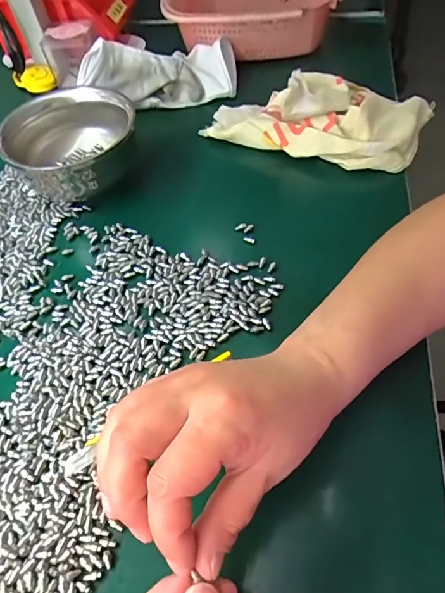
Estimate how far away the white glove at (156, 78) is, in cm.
49.5
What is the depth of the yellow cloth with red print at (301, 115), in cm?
42.7
